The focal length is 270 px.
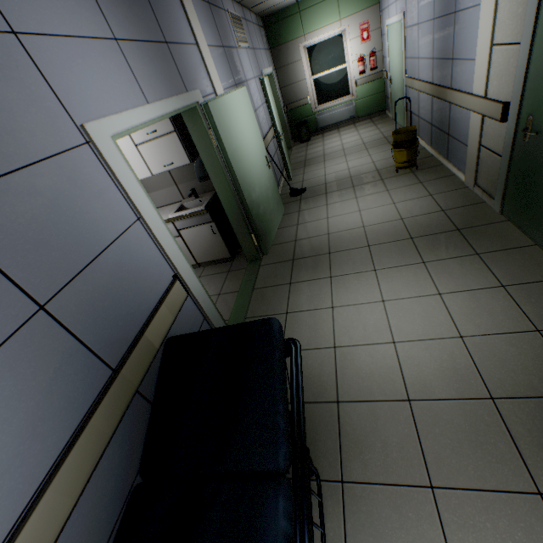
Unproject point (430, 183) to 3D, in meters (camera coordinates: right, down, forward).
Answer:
(2.47, -1.36, 4.22)

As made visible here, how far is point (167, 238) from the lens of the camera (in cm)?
200

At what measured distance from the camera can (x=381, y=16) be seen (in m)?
7.06

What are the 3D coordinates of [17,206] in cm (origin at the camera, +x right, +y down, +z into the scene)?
(-107, -27, 115)

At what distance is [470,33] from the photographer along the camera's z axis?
3.15 metres

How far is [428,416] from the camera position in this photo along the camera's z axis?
1.82 meters

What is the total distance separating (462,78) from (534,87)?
150 cm

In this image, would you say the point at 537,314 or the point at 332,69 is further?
the point at 332,69

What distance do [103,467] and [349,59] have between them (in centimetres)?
1000

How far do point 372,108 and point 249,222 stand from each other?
730 centimetres

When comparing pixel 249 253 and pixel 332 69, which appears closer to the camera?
pixel 249 253

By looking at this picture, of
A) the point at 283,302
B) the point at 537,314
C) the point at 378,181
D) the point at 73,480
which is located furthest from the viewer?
the point at 378,181

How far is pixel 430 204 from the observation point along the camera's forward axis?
378 centimetres

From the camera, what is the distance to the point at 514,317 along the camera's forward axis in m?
2.16

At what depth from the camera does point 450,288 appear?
8.44 ft

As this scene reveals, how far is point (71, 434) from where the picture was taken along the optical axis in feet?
3.93

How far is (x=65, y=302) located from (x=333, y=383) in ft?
6.23

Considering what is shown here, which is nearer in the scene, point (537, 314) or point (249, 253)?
point (537, 314)

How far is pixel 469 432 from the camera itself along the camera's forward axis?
169cm

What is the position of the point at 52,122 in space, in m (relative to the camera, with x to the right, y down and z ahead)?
(-1.09, -0.74, 1.35)

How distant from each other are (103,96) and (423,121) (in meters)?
5.63

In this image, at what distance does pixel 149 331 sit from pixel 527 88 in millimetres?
3681

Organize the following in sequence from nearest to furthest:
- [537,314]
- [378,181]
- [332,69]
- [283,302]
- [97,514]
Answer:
[97,514], [537,314], [283,302], [378,181], [332,69]
